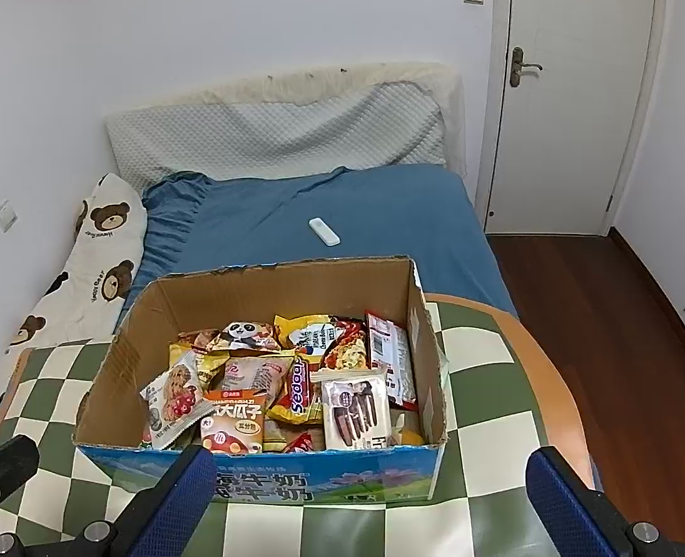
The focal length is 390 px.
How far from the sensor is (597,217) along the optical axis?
1864 millimetres

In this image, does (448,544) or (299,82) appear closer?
(448,544)

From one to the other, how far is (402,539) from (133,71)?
1833 mm

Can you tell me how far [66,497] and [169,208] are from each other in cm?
132.6

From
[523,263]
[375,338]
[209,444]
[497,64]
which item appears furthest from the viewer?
[523,263]

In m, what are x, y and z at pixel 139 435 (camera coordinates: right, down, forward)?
(-0.239, 0.171, 0.375)

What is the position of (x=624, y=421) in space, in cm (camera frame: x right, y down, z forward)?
(103.8, 49.0, 107.5)

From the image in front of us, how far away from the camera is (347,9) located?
1.250 meters

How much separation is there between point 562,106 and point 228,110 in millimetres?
1472

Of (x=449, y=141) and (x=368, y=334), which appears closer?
(x=368, y=334)

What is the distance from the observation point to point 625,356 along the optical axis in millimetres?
1292

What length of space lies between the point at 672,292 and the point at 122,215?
2475 millimetres

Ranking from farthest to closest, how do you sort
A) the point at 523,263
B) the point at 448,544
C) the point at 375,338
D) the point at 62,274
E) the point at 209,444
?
the point at 523,263 → the point at 62,274 → the point at 375,338 → the point at 209,444 → the point at 448,544

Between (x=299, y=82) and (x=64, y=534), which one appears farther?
(x=299, y=82)

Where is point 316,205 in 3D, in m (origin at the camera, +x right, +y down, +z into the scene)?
(-0.097, -0.268, 1.403)

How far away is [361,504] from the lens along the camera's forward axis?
317mm

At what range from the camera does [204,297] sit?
0.480 m

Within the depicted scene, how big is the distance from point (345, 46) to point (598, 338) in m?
1.597

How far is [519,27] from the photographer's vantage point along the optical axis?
1.250 meters

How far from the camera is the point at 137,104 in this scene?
143.1cm

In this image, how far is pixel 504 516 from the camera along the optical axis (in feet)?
0.879

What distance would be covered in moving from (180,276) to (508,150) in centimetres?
166.1

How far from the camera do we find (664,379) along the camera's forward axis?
1.176 m
